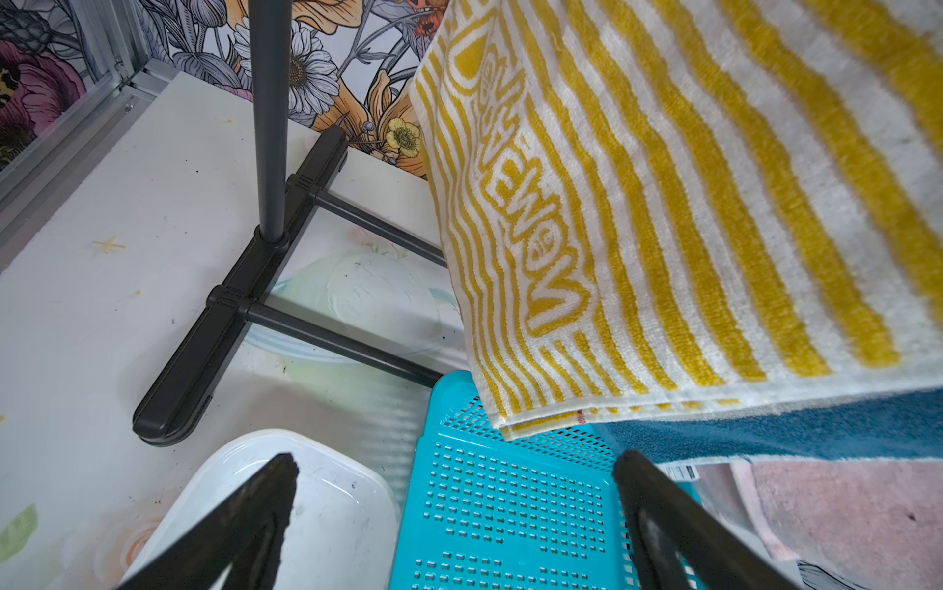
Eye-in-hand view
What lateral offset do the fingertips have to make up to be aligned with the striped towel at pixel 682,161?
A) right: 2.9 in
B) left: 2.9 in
A
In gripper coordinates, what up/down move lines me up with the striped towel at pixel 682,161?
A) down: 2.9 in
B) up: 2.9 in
B
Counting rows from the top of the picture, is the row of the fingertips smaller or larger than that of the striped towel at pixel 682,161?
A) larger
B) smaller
A
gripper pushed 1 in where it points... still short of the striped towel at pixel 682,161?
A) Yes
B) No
A
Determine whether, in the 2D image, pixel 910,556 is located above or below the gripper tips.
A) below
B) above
A
